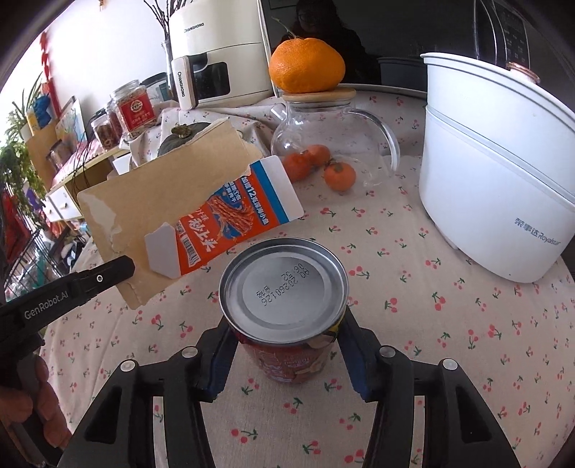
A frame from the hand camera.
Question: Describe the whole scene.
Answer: A metal-lidded jar sits on a pale surface dotted with small red marks, with black gripper parts reaching in from the bottom and left. Behind it are a torn brown piece of card with a red and blue label, a clear glass pitcher holding small orange-red fruits, and a big orange fruit on top of the pitcher. A large white container stands on the right, and shelves with jars and green leaves are at the left.

Question: What's the 3D distance the surface at x=105, y=315 to the large orange at x=307, y=67 in millimeters?
Answer: 340 mm

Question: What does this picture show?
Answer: A sealed jar stands on a patterned tabletop between black gripper fingers, with a torn piece of cardboard and several kitchen items behind it.

Question: Where along the depth axis is the large orange at x=307, y=67, counting from the camera in millimeters?
Answer: 155 mm

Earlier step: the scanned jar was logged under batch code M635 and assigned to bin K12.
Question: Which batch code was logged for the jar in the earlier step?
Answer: Batch code M635

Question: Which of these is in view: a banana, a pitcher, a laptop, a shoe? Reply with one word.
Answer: Pitcher

